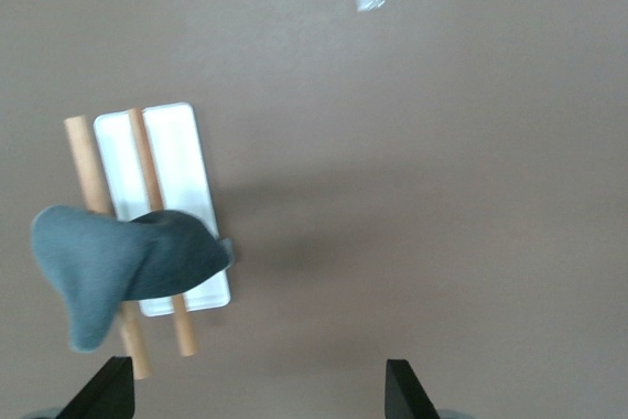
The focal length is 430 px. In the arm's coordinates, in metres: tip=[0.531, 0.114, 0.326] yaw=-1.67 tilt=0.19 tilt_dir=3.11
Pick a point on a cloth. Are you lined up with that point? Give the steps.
Cloth: pixel (127, 262)
Spot straight below the gripper: (275, 179)
Error right in the picture ≈ -0.112 m
Error up in the picture ≈ -0.026 m
Picture right, in the arm's axes = (cos(yaw), sin(yaw)) = (cos(-1.67), sin(-1.67)) = (-0.099, -0.995)
Picture up, in the arm's axes = (-sin(yaw), cos(yaw)) = (0.995, -0.099)
Move = error right × picture right + error up × picture up = -0.112 × (-0.099, -0.995) + (-0.026) × (0.995, -0.099) = (-0.015, 0.114) m
New position = tip + move = (0.531, 0.114) + (-0.015, 0.114) = (0.516, 0.228) m
Distance to move = √((-0.015)² + 0.114²) = 0.115 m
Lined up (within 0.02 m)? 0.115 ≥ 0.02, so no
